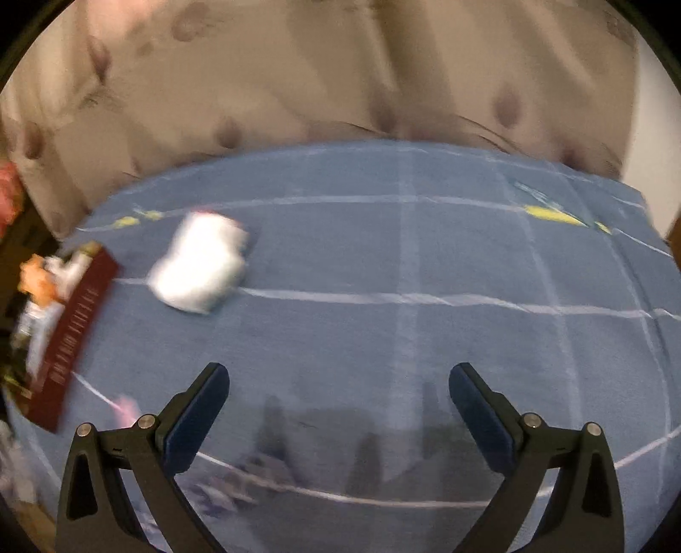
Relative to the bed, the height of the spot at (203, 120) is 8.5 centimetres.
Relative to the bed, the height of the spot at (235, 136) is 3.7 centimetres.
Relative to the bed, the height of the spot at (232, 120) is 6.7 centimetres.
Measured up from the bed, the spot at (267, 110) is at 7.1 centimetres.
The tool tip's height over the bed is 2.2 centimetres.
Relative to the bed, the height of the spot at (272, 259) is 0.0 centimetres.
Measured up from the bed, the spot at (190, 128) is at 7.9 centimetres.
